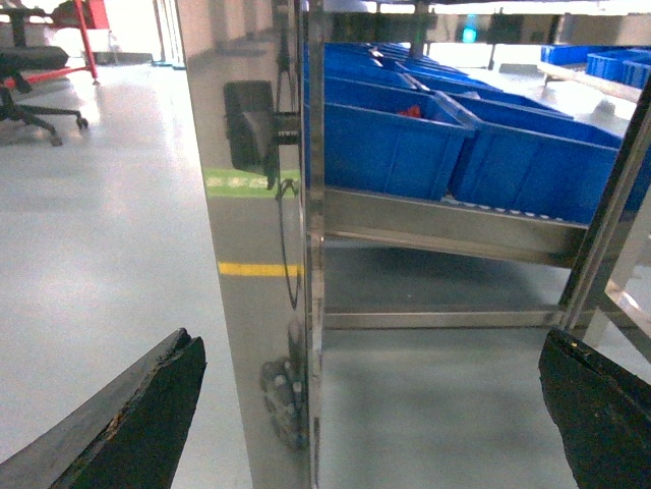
**Taking depth into account, what's the distance between point <572, 257> and point <575, 358> (inches)?**
37.4 inches

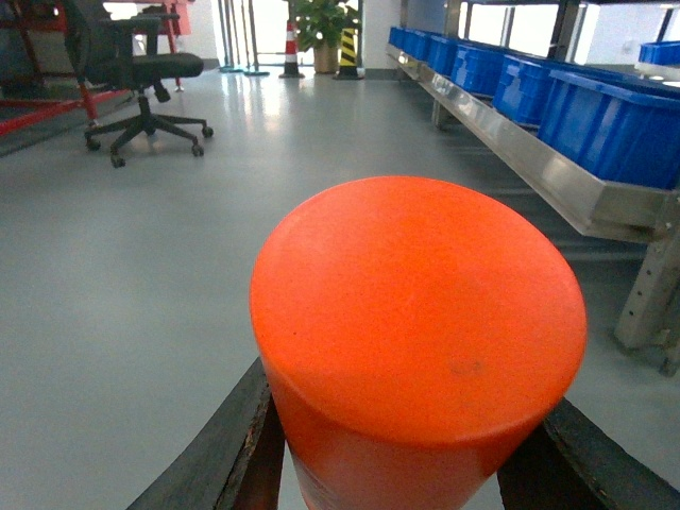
**Taking depth into account, what's the distance between point <426, 470> and point <435, 208> (inches)?**
1.6 inches

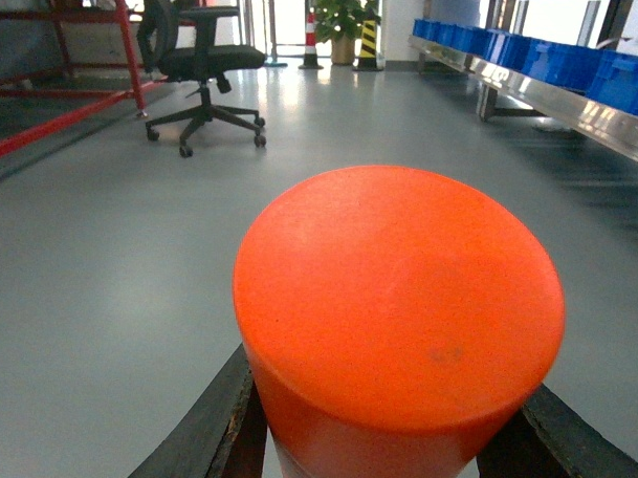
**Taking depth into account, what's the distance between point <455, 220> and point <365, 454> (inches)?**
1.5 inches

